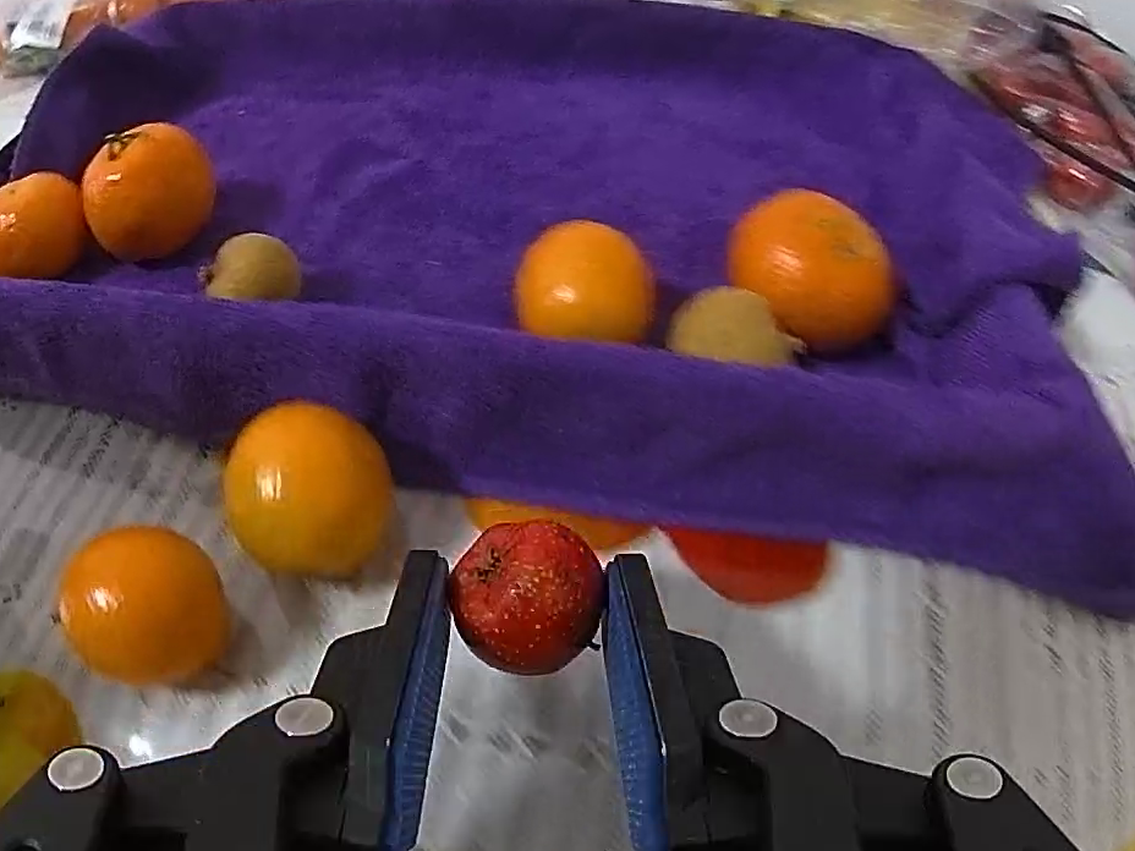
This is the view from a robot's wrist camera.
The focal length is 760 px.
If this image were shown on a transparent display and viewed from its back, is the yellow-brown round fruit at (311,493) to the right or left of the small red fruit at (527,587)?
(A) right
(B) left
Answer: (A) right
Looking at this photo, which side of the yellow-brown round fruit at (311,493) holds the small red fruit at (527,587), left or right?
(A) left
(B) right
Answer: (B) right
